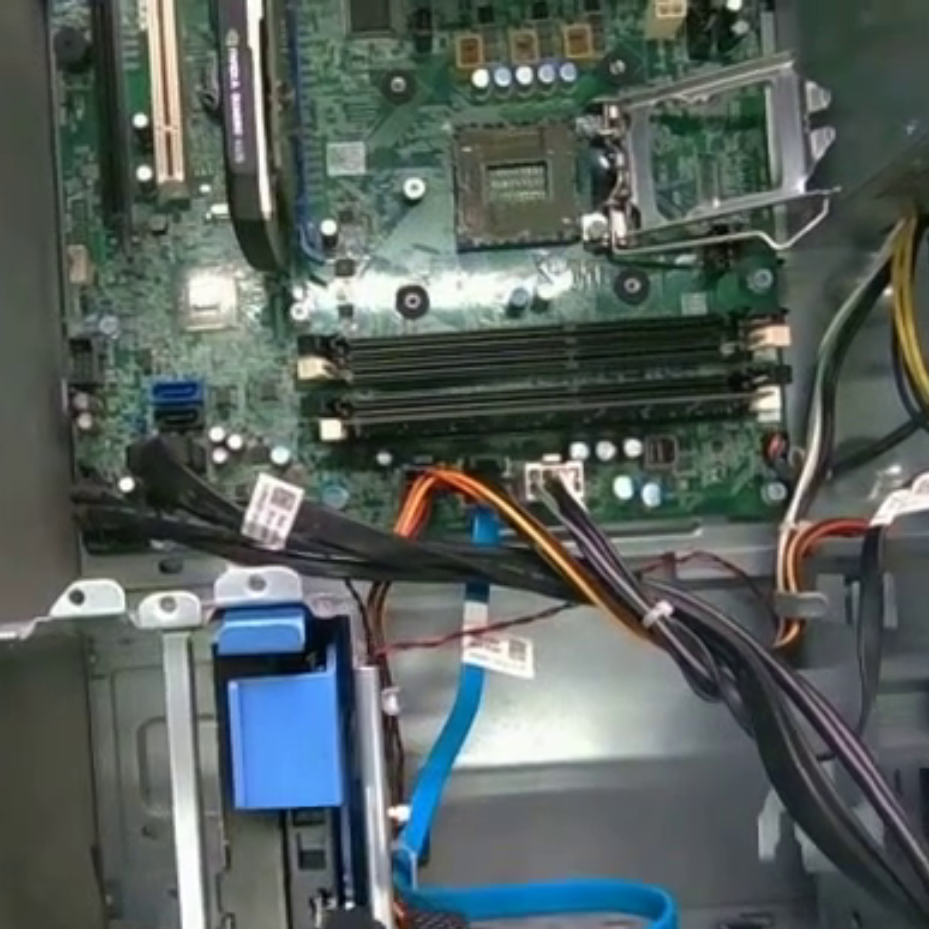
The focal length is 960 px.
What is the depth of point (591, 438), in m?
0.320
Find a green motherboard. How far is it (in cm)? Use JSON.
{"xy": [445, 313], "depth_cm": 32.8}
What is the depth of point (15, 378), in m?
0.274
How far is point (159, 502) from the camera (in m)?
0.294
